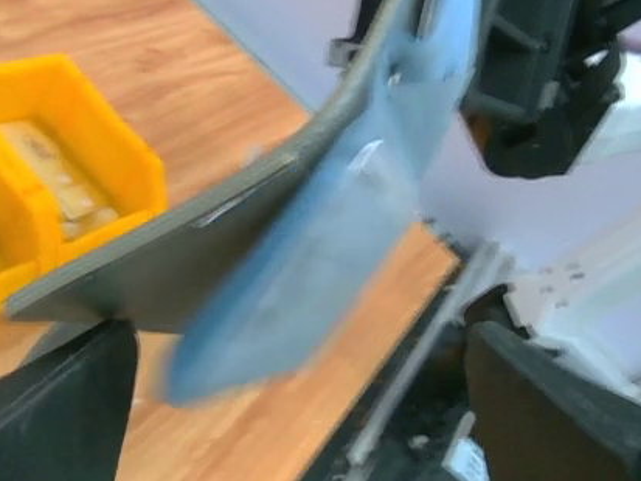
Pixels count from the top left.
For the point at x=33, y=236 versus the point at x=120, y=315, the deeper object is the point at x=33, y=236.
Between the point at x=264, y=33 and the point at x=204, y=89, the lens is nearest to the point at x=204, y=89.
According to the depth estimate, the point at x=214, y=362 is 0.11 m from the camera.
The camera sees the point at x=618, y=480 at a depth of 0.08 m.
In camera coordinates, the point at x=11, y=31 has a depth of 0.68 m.
